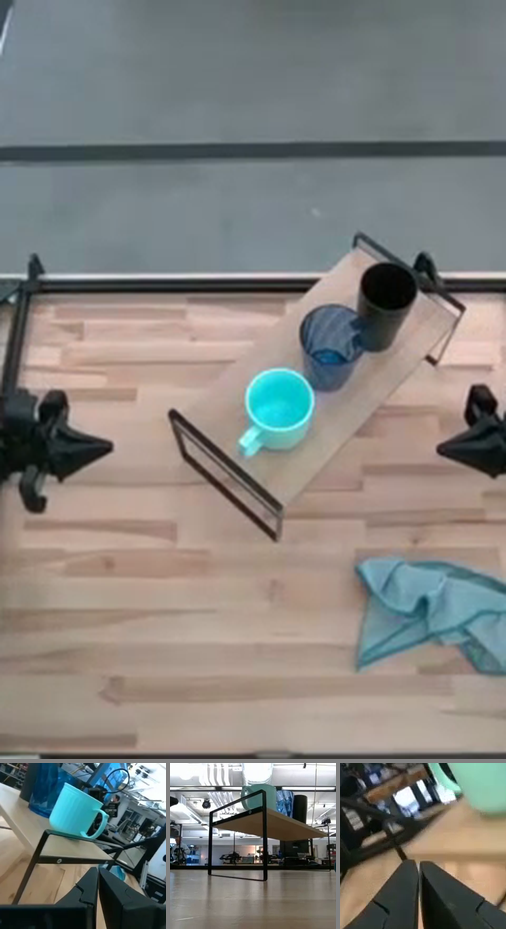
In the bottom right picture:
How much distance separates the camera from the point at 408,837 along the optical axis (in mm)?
801

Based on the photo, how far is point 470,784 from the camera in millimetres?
262

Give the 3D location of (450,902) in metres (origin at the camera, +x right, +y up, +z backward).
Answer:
(0.006, -0.013, -0.078)

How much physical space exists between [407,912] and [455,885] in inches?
0.80

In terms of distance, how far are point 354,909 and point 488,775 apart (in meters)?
0.45

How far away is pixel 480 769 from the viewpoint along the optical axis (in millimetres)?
249

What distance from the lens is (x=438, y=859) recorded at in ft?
0.93

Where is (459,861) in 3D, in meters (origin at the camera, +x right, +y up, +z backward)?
(0.029, -0.012, -0.265)

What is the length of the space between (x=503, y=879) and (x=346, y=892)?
376 mm

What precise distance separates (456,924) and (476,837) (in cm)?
20.1

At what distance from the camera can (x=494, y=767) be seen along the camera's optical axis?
0.25 meters

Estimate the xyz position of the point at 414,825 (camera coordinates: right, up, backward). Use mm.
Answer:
(-22, 53, -785)

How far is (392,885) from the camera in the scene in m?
0.08

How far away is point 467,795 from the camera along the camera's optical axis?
0.905 ft

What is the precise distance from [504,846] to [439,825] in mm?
111

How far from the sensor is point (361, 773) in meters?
2.43

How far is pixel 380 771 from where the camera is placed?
2.25 metres
